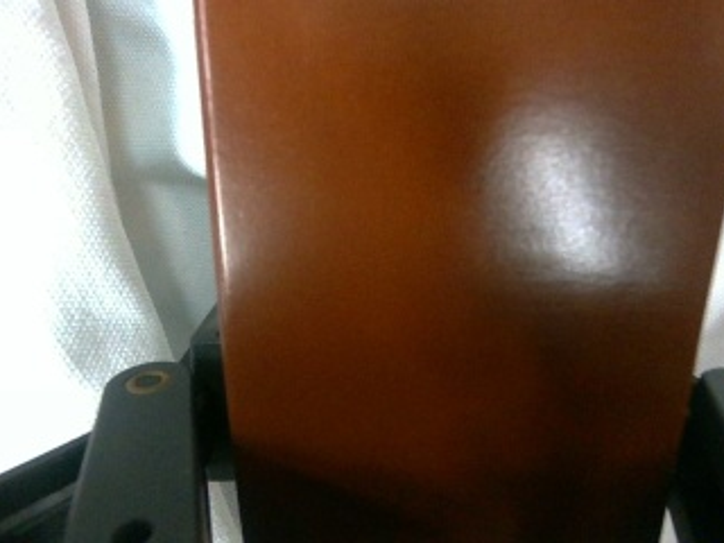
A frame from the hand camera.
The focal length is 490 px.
Estimate depth: point <152, 329>.
A. 3.2 inches
B. 6.5 inches
A
Taking point <59, 467> as the closer one, how much farther is point <23, 365>?
A. 0.8 inches
B. 2.1 inches
C. 3.3 inches
D. 1.3 inches
A
How far is point <59, 467> to point <179, 392>? In inches, please.
0.7 inches.
depth check: point <118, 437> beyond point <78, 75>?
A. No
B. Yes
A
From where this photo was taken, how far away is point <709, 449>?
A. 6.3 inches
B. 4.0 inches
C. 1.6 inches
D. 2.6 inches
D
How far is point <23, 365> located from point <152, 329>? In inches, please.
1.2 inches.
How far is point <118, 437> located from point <709, 449>?
A. 1.0 inches
B. 1.7 inches
C. 0.5 inches
D. 3.1 inches
D
Let me know the depth of point <179, 392>.
A. 4.7 inches
B. 2.9 inches
B
